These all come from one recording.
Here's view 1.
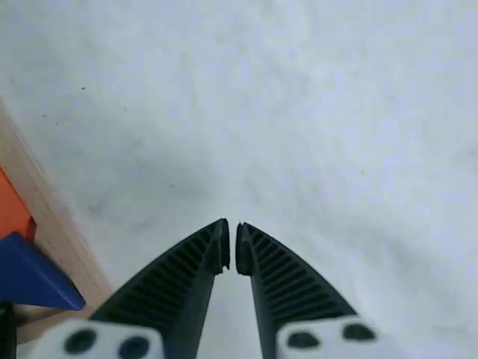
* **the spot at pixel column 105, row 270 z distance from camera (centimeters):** 17.7
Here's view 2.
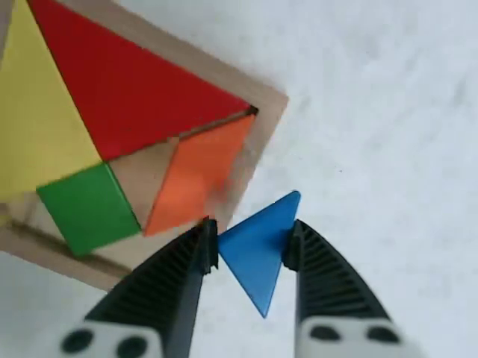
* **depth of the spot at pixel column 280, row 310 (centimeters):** 19.3
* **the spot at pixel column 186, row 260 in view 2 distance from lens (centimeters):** 10.5
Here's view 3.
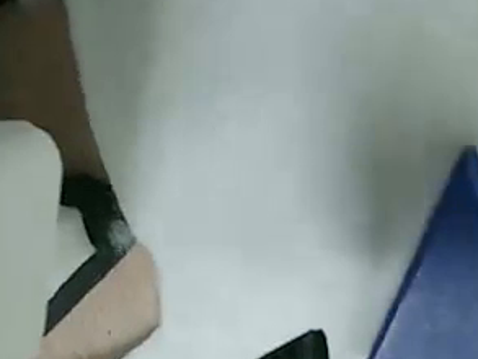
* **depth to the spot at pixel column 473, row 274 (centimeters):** 13.7
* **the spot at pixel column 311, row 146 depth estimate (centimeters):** 14.0
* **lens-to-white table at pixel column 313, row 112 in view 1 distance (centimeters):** 15.3
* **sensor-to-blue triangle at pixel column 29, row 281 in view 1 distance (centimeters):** 17.0
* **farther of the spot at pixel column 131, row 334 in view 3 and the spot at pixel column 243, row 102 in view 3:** spot at pixel column 131, row 334 in view 3
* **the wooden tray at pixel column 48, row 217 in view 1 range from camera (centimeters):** 16.7
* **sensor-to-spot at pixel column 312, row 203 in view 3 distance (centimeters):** 14.4
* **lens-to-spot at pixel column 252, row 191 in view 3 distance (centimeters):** 14.7
